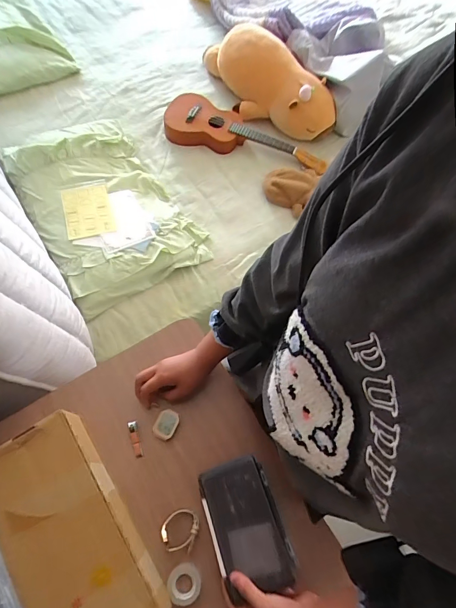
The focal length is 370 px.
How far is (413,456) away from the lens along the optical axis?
0.225m

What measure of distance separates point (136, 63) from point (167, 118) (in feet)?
1.456

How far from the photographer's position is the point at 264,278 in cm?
47.9

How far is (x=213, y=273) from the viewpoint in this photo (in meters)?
1.145

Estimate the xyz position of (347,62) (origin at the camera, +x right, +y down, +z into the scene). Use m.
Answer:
(0.404, -0.816, 1.245)

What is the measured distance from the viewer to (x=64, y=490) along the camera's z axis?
524 millimetres

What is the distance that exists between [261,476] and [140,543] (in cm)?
19.8

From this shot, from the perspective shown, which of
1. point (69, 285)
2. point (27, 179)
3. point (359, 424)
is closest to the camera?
point (359, 424)

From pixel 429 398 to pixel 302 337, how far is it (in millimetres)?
103

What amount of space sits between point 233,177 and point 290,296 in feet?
3.119

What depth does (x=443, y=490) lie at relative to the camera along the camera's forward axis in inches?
8.30

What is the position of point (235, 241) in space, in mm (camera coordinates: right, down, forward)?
(25, -204, 1201)

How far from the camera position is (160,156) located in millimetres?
1386

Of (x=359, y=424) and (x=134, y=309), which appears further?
(x=134, y=309)

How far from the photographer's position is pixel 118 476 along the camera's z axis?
60.7cm

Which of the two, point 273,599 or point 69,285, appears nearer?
point 273,599

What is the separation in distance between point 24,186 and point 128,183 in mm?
329

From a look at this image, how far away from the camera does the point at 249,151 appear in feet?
4.388

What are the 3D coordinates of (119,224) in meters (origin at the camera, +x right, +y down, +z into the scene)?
(-0.337, -0.249, 1.147)

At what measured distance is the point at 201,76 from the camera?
5.033 ft

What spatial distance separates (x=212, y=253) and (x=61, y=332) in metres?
0.537

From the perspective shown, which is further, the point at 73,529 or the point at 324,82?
the point at 324,82

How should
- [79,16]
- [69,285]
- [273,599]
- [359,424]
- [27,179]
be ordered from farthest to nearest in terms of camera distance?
[79,16], [27,179], [69,285], [273,599], [359,424]
